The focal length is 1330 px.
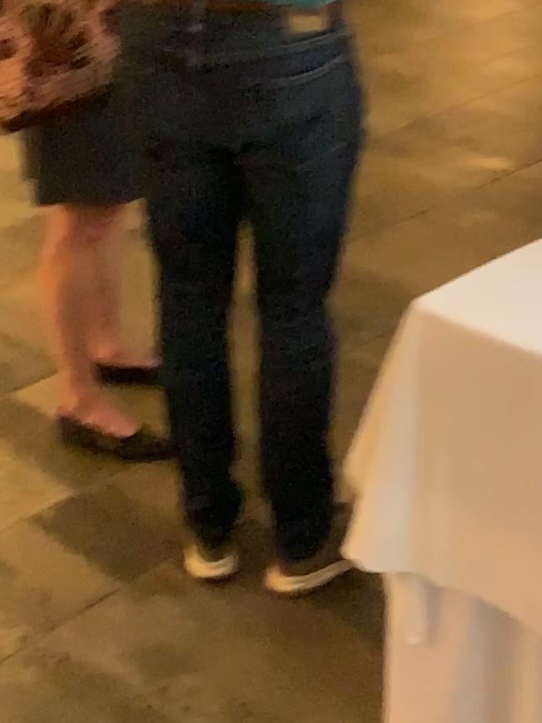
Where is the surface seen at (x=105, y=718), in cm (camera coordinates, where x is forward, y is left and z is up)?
(209, 26, -55)

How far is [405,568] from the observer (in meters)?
1.86

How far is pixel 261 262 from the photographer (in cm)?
216

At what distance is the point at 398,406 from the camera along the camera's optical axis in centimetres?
181

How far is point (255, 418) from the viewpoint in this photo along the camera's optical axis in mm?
2267

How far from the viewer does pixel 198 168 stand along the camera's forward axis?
88.4 inches

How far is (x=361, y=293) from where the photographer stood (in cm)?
218

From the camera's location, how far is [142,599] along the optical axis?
2.36 meters

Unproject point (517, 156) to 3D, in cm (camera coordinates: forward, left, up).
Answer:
(420, -78, 65)

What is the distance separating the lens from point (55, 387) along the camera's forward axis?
9.98 ft

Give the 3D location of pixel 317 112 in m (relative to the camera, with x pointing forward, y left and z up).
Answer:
(1.93, -0.07, 0.36)

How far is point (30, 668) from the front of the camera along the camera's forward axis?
86.6 inches
